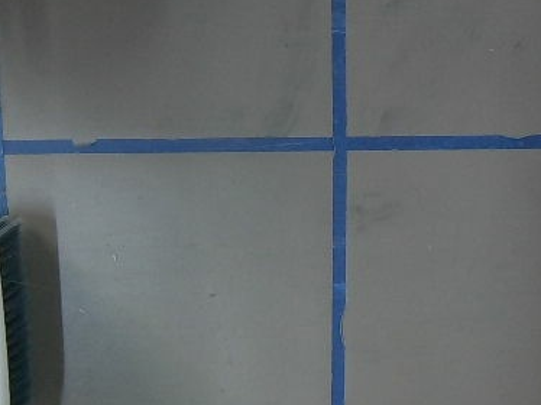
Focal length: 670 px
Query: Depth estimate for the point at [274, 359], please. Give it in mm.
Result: 495 millimetres
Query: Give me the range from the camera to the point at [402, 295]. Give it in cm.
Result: 48.6 centimetres
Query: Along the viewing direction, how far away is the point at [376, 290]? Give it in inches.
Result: 19.1 inches
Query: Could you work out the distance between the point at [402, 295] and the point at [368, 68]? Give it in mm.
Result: 166 millimetres
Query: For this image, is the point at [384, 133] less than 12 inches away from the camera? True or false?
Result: false
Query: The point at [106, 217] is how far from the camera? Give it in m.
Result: 0.492 metres
